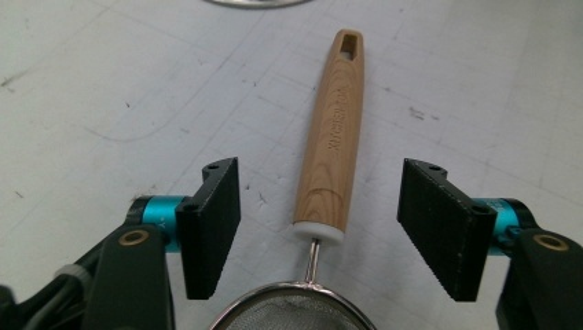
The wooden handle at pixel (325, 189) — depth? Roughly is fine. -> About 12 cm.
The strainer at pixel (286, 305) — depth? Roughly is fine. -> About 12 cm.
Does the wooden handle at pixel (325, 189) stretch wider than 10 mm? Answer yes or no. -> Yes.
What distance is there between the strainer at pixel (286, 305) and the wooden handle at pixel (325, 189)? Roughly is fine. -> About 5 cm.
